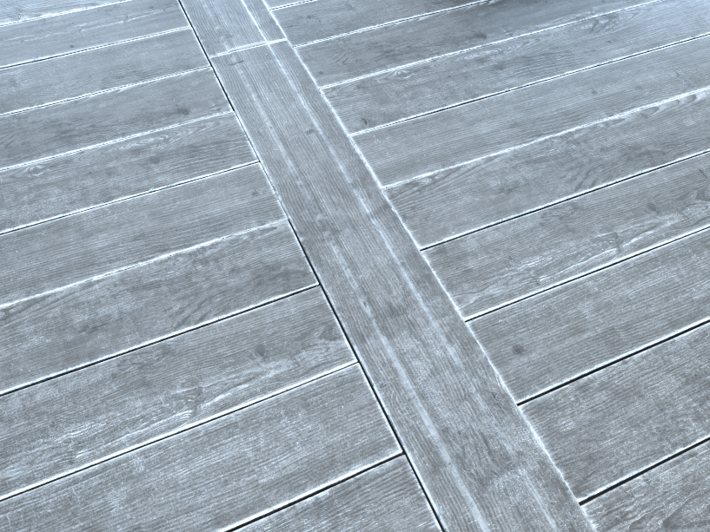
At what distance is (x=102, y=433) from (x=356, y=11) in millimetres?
1238

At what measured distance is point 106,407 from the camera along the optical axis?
1.28m

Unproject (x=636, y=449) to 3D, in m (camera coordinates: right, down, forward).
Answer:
(0.45, 0.29, 1.28)

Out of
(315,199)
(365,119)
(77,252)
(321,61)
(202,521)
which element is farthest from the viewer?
(321,61)

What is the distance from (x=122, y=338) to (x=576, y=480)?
78cm

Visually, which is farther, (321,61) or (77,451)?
(321,61)

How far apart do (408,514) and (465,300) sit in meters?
0.40

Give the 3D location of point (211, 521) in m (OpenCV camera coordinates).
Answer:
(-0.21, 0.37, 1.19)

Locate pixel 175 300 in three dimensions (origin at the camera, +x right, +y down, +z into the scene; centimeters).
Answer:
(-33, 6, 141)

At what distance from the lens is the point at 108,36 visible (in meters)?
1.85

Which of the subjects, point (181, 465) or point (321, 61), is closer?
point (181, 465)

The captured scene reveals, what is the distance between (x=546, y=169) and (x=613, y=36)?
556 millimetres

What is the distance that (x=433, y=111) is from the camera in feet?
5.71

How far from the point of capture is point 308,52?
1.85 meters

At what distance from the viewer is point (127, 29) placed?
187 centimetres

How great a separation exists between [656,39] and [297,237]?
113cm

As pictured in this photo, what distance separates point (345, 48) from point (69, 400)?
1.05 m

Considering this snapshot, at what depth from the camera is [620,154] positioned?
168 cm

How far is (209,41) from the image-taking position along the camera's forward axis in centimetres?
185

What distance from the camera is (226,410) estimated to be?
4.22 ft

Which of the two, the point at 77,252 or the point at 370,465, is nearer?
the point at 370,465

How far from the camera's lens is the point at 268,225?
1.52 meters

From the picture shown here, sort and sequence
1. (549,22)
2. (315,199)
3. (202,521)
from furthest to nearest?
(549,22) > (315,199) > (202,521)
